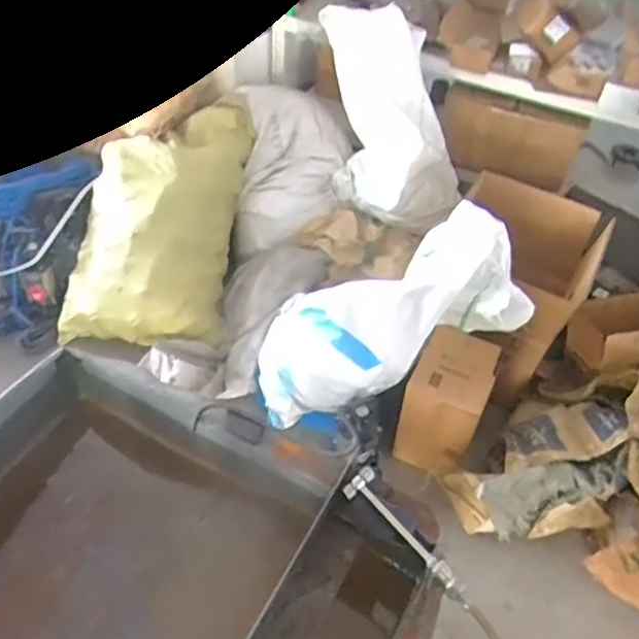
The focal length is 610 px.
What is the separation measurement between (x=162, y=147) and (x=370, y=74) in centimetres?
62.5

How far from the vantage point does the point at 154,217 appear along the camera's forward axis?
163.8cm

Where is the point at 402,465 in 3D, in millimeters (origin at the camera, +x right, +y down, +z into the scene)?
(205, 360, 1502)

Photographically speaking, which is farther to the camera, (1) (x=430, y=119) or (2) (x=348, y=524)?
(1) (x=430, y=119)

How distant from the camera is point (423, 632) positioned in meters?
0.593

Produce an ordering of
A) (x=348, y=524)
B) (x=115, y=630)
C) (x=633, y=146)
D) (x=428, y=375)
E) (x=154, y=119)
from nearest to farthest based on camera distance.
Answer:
1. (x=348, y=524)
2. (x=115, y=630)
3. (x=428, y=375)
4. (x=154, y=119)
5. (x=633, y=146)

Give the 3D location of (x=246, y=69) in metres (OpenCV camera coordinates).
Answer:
(-0.256, -0.881, 2.142)

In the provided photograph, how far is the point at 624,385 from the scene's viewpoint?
1433 millimetres

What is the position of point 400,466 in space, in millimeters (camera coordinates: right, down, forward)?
(198, 360, 1491)

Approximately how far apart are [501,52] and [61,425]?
5.383ft

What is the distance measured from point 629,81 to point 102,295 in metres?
1.485

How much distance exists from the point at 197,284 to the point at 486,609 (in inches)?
42.24

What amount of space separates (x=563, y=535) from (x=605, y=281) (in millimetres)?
817

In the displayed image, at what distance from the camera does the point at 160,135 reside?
182.2 centimetres

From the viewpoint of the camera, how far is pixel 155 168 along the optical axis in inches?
66.71

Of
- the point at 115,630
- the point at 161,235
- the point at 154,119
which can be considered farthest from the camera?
the point at 154,119

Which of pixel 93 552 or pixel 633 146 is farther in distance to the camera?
pixel 633 146

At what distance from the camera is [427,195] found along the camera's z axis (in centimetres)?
172.2

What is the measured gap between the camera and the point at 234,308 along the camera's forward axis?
68.46 inches

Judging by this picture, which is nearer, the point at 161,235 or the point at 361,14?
the point at 361,14

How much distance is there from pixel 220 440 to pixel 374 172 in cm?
115.4

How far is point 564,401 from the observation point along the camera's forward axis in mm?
1558

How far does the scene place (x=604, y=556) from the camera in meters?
1.366
